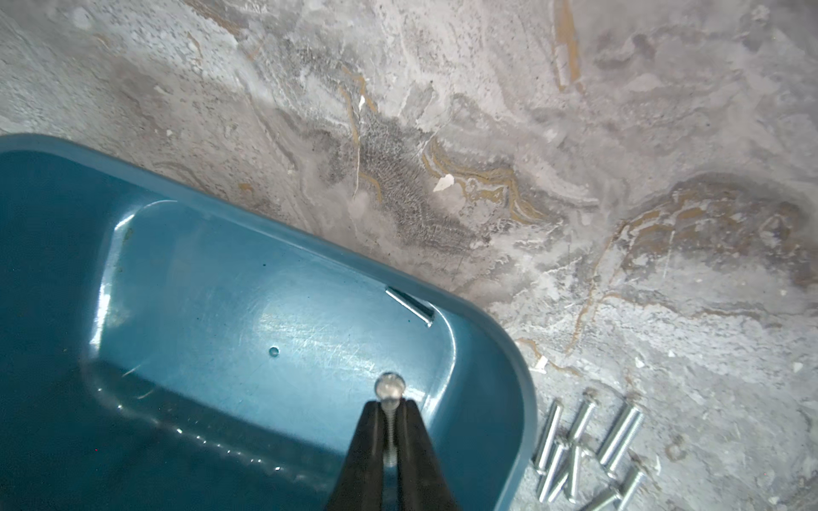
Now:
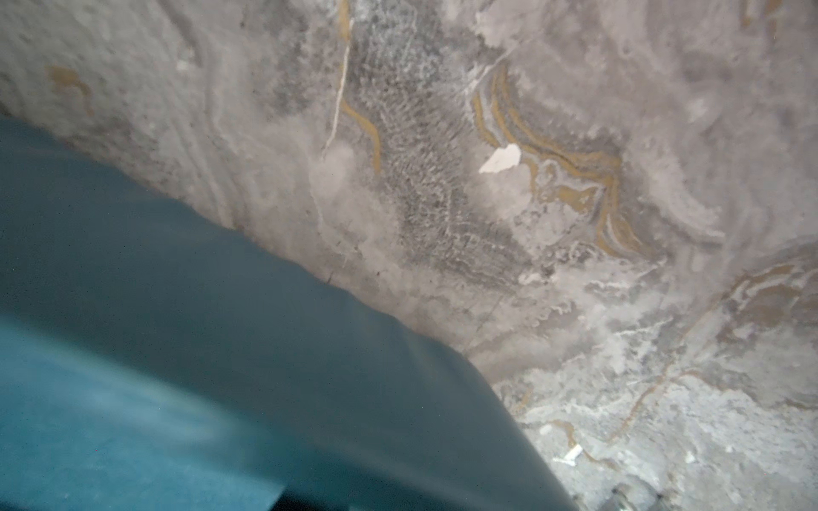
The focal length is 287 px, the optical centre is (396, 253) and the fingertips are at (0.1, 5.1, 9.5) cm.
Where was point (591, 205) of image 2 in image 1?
[502, 197]
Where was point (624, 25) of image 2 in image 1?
[492, 106]
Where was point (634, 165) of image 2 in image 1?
[521, 171]
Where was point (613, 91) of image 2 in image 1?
[496, 137]
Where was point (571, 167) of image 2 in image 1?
[484, 179]
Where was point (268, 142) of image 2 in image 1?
[327, 197]
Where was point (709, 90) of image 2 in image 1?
[554, 124]
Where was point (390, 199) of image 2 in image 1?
[389, 213]
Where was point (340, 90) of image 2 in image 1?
[357, 167]
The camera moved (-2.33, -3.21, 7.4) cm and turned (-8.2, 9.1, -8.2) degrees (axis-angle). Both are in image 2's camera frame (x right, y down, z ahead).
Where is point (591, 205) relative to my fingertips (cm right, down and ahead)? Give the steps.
In image 1: (502, 197)
Lens distortion: small
Corrected for the turn = (502, 197) rotated by (8.2, -9.1, 8.2) degrees = (465, 169)
Disparity in x = 465 - 591 = -126 px
Pixels from centre = 465 - 396 = 69 px
Depth = (focal length * move right - pixels from centre * move ahead) / disparity = (287 * (-2.33) - 69 * 7.4) / (-126) = (-668.71 - 510.6) / (-126) = -1179.31 / (-126) = 9.4 cm
Right of the camera = (x - centre x) * depth / focal length = (591 - 396) * 9.4 / 287 = 6.4 cm
Down from the camera = (y - centre y) * depth / focal length = (205 - 253) * 9.4 / 287 = -1.6 cm
From the fingertips = (right, down, depth) - fingertips = (6.4, -1.6, 9.4) - (0.1, 5.1, 9.5) = (6.3, -6.7, -0.1) cm
Between the fingers? no
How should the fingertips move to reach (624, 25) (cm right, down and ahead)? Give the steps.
In image 1: (492, 106)
Lens distortion: small
Corrected for the turn = (492, 106) rotated by (8.2, -9.1, 8.2) degrees = (473, 72)
Disparity in x = 473 - 624 = -151 px
Pixels from centre = 473 - 396 = 77 px
Depth = (focal length * move right - pixels from centre * move ahead) / disparity = (287 * (-2.33) - 77 * 7.4) / (-151) = (-668.71 - 569.8) / (-151) = -1238.51 / (-151) = 8.2 cm
Right of the camera: about 6.6 cm
Down from the camera: about -6.1 cm
From the fingertips = (right, down, depth) - fingertips = (6.6, -6.1, 8.2) - (0.1, 5.1, 9.5) = (6.5, -11.2, -1.3) cm
Between the fingers? no
